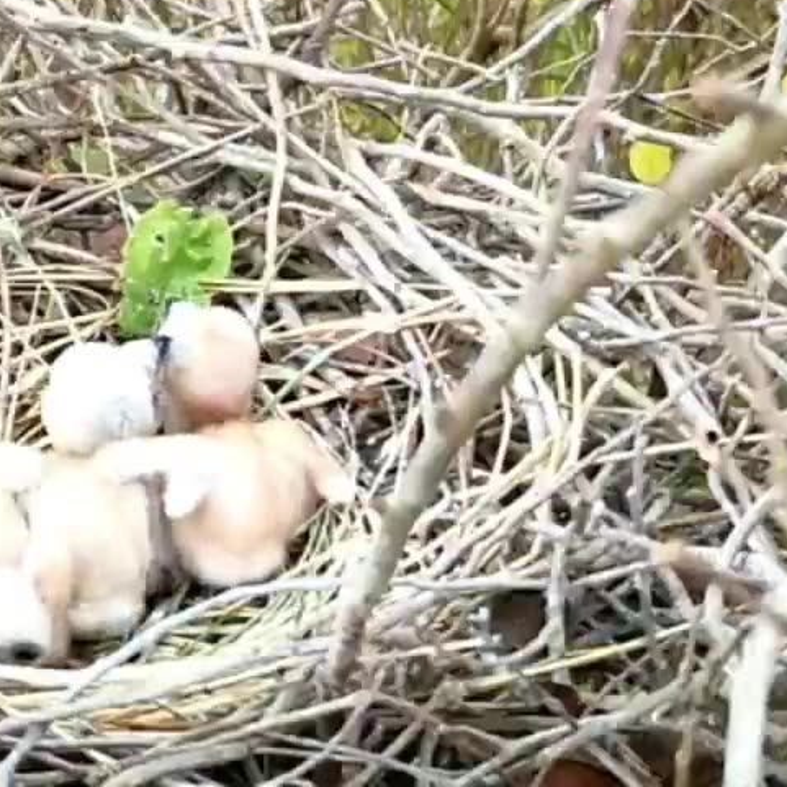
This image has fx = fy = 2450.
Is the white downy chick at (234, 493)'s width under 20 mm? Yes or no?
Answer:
no
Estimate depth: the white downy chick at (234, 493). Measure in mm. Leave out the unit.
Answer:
613
